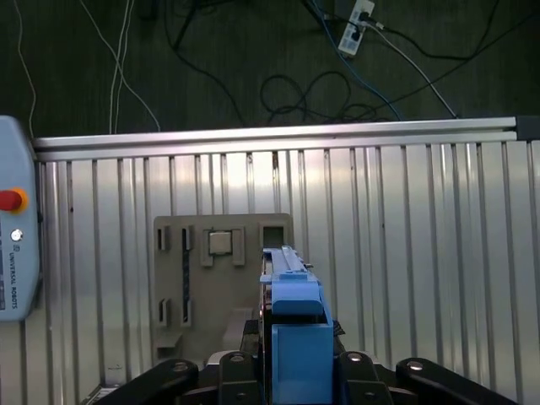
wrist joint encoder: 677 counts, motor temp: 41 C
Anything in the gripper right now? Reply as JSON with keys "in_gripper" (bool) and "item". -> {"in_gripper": true, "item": "long blue part"}
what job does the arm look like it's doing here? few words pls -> Probably an assembly or placement task
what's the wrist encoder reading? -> The wrist joint encoder reads 677 counts.
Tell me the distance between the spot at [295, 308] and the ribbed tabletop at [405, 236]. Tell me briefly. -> approx 44.9 centimetres
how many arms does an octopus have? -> An octopus has eight arms.
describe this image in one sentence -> A black gripper with a long blue part in it is over a grey slotted plate on a ribbed metal table, with a Universal Robots pendant at the left and cables on the dark floor beyond.
